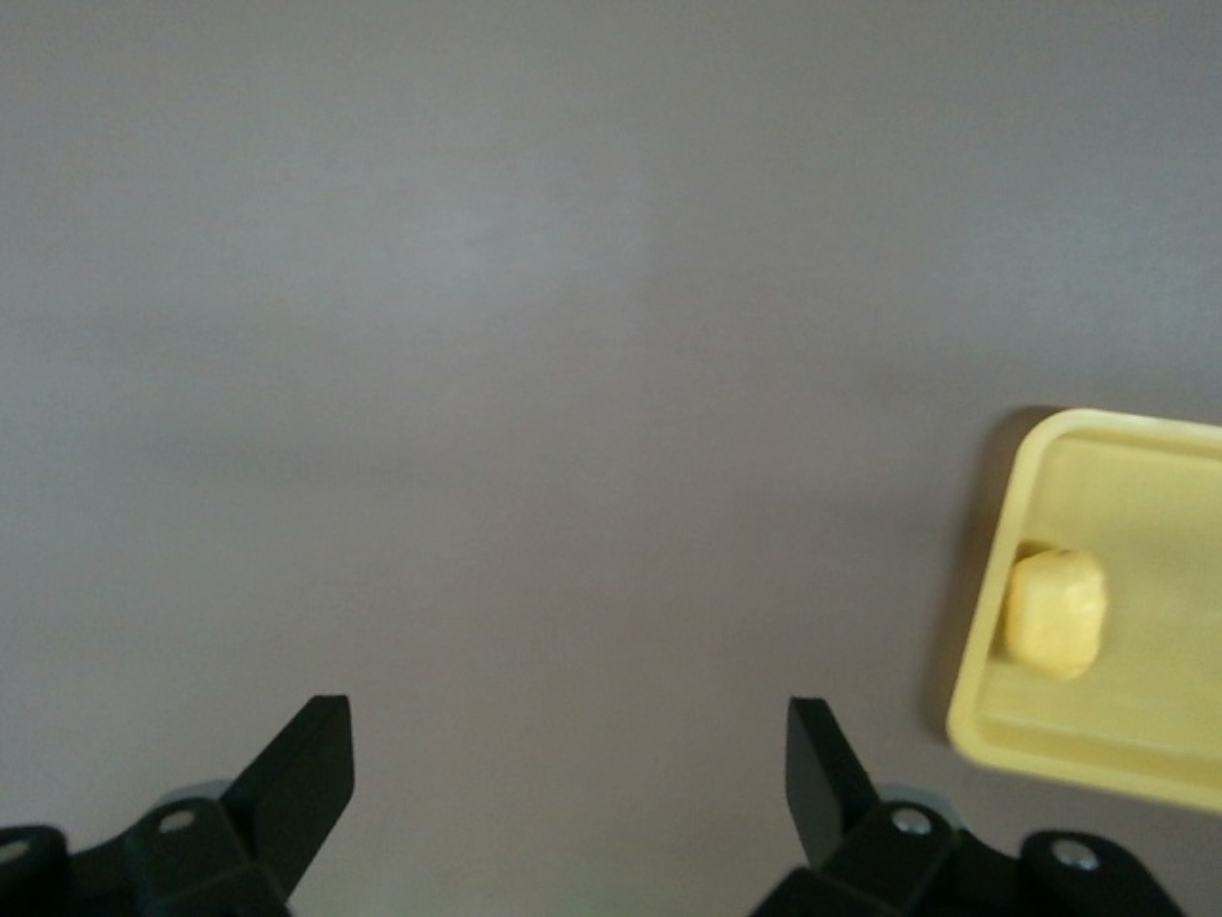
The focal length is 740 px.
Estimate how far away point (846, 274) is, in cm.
49.3
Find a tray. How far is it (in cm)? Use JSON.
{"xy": [1146, 480], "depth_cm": 48.4}
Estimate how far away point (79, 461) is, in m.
0.629
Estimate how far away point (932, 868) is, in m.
0.095
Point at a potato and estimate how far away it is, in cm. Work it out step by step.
Location: (1056, 612)
Endpoints: (1042, 675), (1065, 551)
Size in the image = sqrt((1065 - 1042)^2 + (675 - 551)^2) = 126 px
Real size: about 8.3 cm
Distance = focal length * real size / size in the image = 740 * 8.3 / 126 = 48.7 cm
